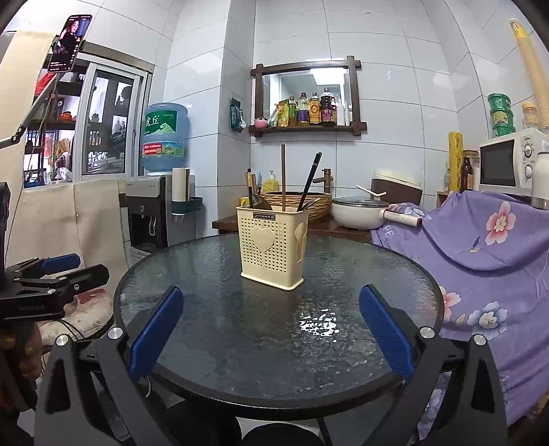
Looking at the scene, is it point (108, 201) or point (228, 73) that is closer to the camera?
point (108, 201)

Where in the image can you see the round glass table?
[199,278]

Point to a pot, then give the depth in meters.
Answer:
[359,212], 0.888 meters

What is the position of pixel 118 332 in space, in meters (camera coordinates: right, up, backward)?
(-0.064, -0.046, -0.065)

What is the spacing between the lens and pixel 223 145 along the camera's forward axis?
3.850 ft

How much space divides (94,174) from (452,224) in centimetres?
181.3

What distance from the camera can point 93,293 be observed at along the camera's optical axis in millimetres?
476

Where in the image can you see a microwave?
[513,164]

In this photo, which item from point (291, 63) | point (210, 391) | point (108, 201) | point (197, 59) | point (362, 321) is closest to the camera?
point (210, 391)

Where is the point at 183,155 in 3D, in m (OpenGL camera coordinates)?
(-0.518, 0.387, -1.134)

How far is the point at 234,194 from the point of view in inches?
52.57

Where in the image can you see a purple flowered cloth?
(484, 249)

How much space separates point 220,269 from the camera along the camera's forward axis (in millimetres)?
514

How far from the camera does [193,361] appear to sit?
0.218 meters

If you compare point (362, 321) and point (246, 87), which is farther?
point (246, 87)

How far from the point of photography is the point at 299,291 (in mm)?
418

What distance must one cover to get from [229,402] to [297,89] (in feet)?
5.238

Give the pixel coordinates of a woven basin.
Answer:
(321, 208)

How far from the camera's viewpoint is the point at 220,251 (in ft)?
2.149

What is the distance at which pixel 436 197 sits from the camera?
44.00 inches

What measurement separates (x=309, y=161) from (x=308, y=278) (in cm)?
104.3

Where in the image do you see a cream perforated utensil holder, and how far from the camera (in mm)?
(274, 247), 419 mm

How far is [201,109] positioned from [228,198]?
0.565m
